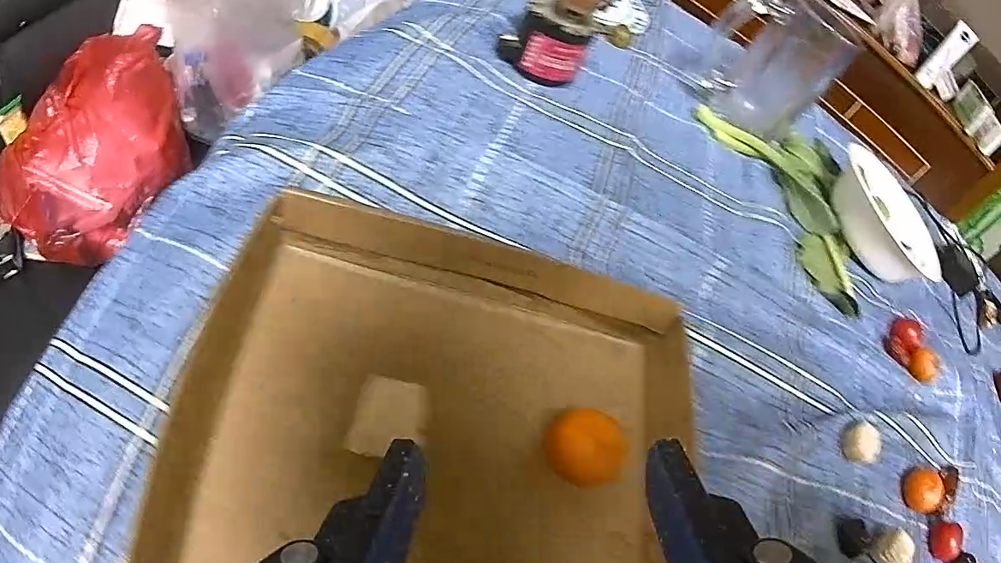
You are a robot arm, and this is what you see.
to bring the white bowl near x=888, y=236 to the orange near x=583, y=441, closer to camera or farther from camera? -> closer
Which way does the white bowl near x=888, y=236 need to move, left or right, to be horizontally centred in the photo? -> left
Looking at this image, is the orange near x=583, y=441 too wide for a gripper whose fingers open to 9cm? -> no
